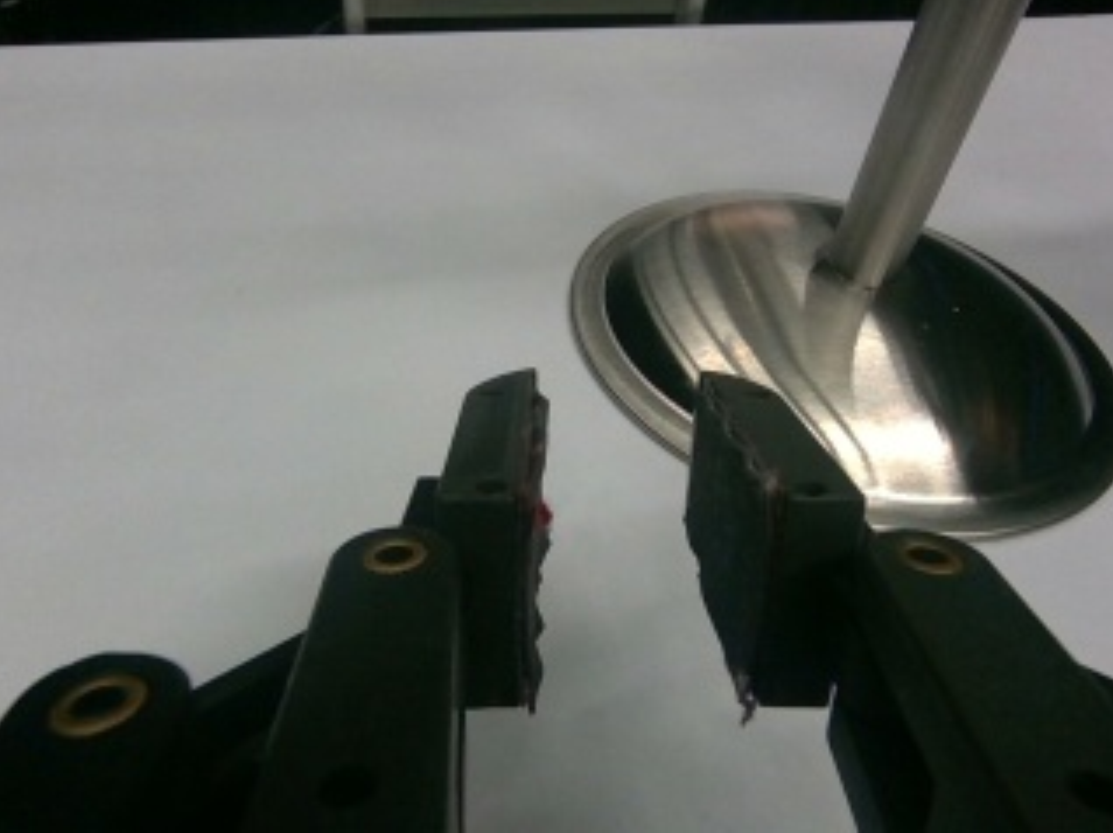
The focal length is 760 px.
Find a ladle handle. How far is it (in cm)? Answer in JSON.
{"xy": [894, 187], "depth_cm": 17.2}
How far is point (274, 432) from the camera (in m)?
0.166
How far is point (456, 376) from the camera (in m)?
0.184
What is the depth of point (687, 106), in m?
0.319
